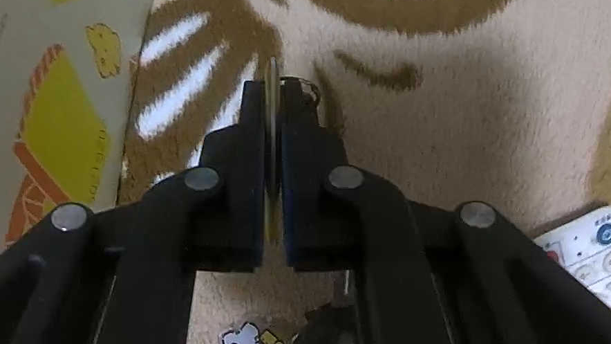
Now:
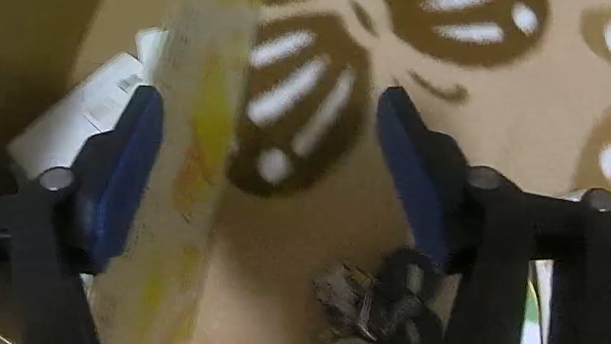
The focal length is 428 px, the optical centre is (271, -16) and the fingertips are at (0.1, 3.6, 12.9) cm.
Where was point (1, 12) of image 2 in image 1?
out of view
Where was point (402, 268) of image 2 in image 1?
[331, 336]
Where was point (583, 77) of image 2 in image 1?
[589, 25]
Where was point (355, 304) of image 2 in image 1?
out of view
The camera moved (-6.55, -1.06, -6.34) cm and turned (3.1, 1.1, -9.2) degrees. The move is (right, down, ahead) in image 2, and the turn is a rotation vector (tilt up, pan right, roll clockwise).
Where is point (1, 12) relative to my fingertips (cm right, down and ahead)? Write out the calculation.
Match in image 1: out of view, so can't triangulate
Estimated depth ~ 22.9 cm
Right of the camera ~ -17.0 cm
Down from the camera ~ 1.7 cm
Offset = (right, down, depth) - fingertips = (-17.0, 1.7, 22.9) - (0.1, 3.6, 12.9) = (-17.1, -1.9, 10.0) cm
Between the fingers? no
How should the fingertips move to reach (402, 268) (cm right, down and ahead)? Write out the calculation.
Match in image 1: (331, 336)
Lens distortion: too large to triangulate
Estimated depth ~ 16.4 cm
Right of the camera ~ 6.2 cm
Down from the camera ~ 13.6 cm
Offset = (right, down, depth) - fingertips = (6.2, 13.6, 16.4) - (0.1, 3.6, 12.9) = (6.1, 10.0, 3.5) cm
Between the fingers? no
